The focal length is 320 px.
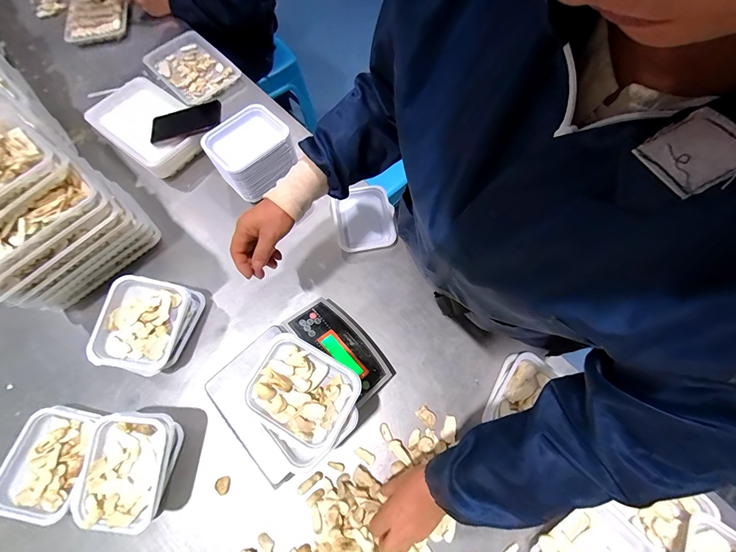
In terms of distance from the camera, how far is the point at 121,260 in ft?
2.026

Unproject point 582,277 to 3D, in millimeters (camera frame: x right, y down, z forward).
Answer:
(133, 1, 197)

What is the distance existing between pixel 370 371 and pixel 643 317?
1.308 feet

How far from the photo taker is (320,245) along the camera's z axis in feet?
2.167

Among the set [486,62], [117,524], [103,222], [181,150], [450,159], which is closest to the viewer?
[486,62]

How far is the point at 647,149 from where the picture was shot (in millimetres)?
130

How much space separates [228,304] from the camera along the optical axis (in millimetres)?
615

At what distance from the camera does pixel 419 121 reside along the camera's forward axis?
254 millimetres

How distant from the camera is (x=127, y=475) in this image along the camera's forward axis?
1.512 feet

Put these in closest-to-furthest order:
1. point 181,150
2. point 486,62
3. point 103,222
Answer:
point 486,62, point 103,222, point 181,150

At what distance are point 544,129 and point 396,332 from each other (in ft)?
1.487

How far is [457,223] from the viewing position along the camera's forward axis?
0.241 metres

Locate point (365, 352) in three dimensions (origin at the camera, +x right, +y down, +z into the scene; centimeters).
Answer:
(-0.4, 13.3, 54.9)

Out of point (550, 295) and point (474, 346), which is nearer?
point (550, 295)

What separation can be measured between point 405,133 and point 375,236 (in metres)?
0.389

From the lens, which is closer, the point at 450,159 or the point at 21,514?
the point at 450,159

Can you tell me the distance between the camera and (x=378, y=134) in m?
0.414

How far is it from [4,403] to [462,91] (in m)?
0.849

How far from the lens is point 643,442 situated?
0.251m

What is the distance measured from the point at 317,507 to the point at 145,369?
35.7 cm

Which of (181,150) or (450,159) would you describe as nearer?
(450,159)

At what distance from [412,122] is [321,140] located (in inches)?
7.08

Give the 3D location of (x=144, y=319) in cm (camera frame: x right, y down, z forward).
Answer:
(-37.4, 7.3, 53.0)
